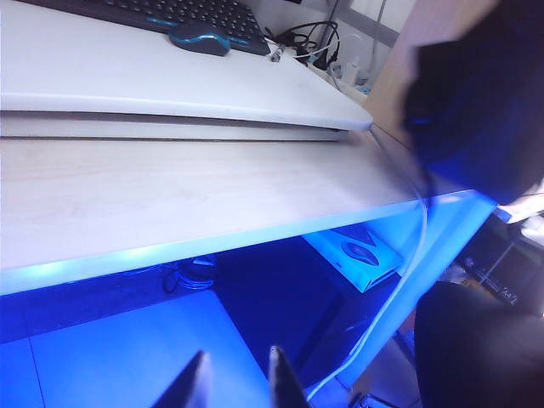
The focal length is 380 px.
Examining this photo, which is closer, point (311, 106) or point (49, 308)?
point (311, 106)

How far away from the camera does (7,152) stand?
352 mm

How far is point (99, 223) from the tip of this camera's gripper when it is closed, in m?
0.27

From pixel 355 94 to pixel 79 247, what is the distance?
28.52 inches

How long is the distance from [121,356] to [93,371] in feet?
0.23

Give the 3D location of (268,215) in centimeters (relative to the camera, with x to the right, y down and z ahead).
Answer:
(-1.2, 1.1, 42.5)

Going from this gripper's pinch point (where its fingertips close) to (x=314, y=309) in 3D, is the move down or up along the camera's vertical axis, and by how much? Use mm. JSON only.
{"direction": "down", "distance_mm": 204}

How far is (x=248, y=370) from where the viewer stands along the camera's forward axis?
3.340ft

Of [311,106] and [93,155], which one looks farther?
[311,106]

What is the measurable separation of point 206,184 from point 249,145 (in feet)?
0.43

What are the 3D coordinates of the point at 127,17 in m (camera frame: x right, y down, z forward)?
(-0.224, -0.276, 0.570)

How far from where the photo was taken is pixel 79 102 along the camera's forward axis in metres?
0.37

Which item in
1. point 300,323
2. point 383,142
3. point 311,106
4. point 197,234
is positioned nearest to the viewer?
point 197,234

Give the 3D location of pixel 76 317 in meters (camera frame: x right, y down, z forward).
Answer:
(-0.500, 0.277, 0.955)

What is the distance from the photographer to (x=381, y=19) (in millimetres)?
949

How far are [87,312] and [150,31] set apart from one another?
2.356ft

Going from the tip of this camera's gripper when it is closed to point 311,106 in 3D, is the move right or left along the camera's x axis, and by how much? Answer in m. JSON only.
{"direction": "right", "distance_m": 0.059}

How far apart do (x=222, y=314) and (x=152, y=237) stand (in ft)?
2.77

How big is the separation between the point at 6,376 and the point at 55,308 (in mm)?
189

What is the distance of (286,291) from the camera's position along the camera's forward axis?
0.95 metres

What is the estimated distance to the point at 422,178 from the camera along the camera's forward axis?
686 mm

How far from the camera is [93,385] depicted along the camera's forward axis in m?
0.84

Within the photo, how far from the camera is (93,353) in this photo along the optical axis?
89.9 cm

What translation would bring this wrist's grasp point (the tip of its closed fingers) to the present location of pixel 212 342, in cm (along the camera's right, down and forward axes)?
(-16.9, 33.3, 94.4)

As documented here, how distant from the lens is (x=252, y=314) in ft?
3.49

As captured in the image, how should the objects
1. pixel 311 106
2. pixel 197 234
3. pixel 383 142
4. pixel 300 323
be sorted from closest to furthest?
1. pixel 197 234
2. pixel 311 106
3. pixel 383 142
4. pixel 300 323

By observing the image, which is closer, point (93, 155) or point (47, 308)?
point (93, 155)
